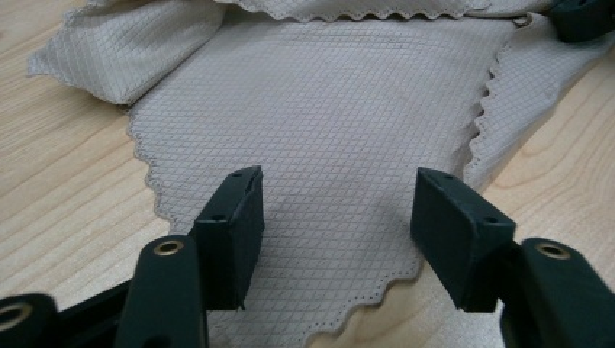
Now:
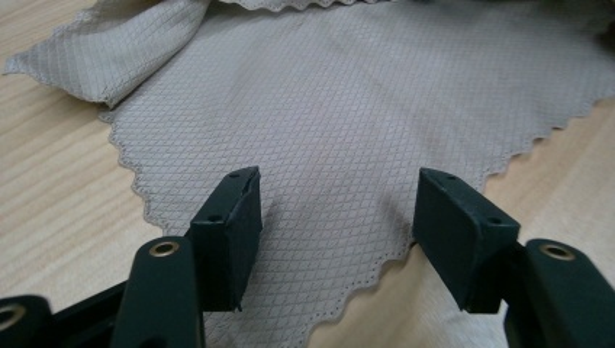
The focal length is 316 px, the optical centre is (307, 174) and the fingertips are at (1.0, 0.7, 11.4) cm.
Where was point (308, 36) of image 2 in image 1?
[333, 45]
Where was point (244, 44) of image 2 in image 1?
[266, 47]
